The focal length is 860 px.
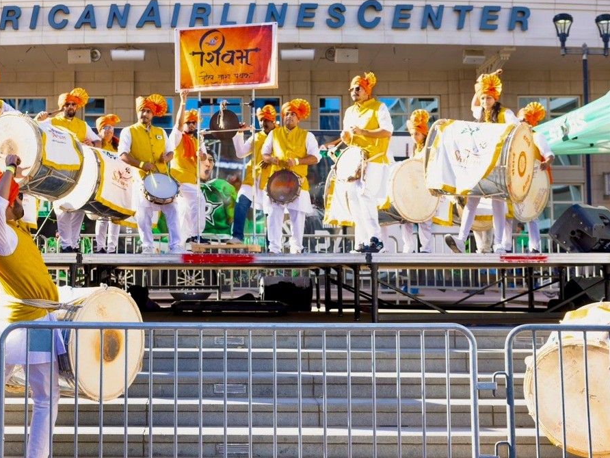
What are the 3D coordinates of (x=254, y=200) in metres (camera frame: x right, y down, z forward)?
(-0.61, -0.34, 10.42)

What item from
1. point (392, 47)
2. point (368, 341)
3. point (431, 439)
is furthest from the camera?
point (392, 47)

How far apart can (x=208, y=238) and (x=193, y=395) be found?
8.80m

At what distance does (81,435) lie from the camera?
631 centimetres

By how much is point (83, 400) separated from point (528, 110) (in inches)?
260

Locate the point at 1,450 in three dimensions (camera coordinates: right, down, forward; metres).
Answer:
(-1.60, 1.16, 4.56)

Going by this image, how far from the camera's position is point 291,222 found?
10.7 meters

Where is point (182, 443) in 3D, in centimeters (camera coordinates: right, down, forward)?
(-89, 155, 627)

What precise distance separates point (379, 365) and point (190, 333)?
1.76m

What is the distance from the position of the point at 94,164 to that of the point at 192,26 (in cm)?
991

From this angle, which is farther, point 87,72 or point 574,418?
point 87,72

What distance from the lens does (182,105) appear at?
405 inches

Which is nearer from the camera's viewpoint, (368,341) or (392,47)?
(368,341)

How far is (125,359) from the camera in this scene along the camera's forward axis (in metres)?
4.62

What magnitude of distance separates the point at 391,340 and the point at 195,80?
4.06 m

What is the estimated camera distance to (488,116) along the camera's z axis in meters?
9.42

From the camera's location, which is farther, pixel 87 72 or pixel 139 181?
pixel 87 72

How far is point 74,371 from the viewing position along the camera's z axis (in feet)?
17.7

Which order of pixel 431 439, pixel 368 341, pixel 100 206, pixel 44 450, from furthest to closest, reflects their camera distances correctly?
1. pixel 100 206
2. pixel 368 341
3. pixel 431 439
4. pixel 44 450

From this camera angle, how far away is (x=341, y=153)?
33.6 ft

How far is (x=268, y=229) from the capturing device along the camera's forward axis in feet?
34.6

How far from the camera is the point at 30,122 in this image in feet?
27.4

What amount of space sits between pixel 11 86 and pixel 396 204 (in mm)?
13743
